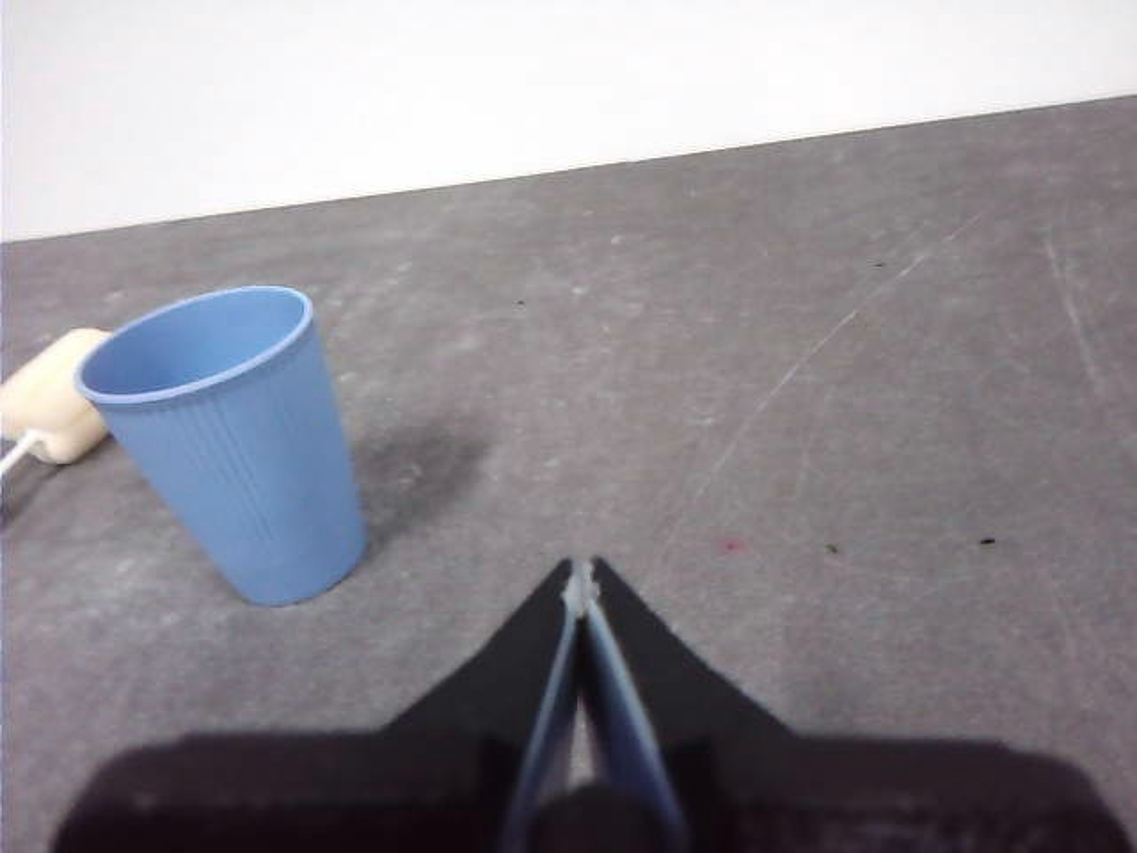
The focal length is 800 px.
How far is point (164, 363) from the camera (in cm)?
30.8
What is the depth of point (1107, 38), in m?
0.62
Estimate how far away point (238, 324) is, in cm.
31.5
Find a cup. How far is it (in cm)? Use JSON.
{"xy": [210, 386], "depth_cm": 25.2}
